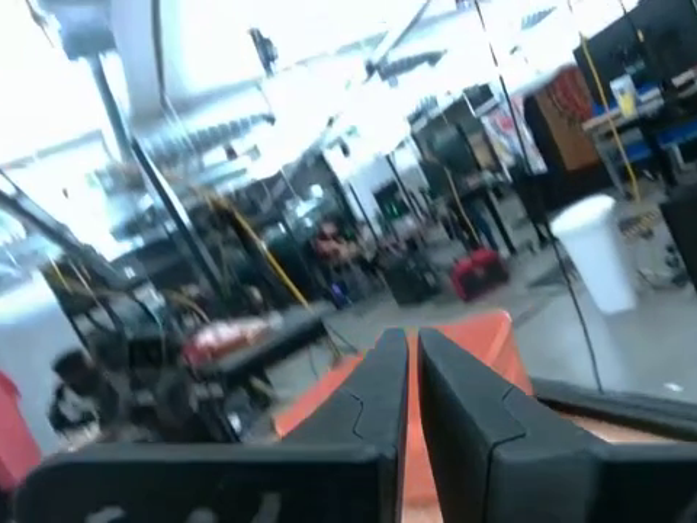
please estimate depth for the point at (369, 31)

16.7 feet

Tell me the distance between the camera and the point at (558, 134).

17.2 feet

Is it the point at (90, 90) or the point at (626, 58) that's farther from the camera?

The point at (90, 90)

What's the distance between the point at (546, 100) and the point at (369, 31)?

7.0 feet

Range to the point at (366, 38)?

17.1 feet

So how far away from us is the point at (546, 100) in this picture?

17.1 feet

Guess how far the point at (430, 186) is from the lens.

16.1 feet

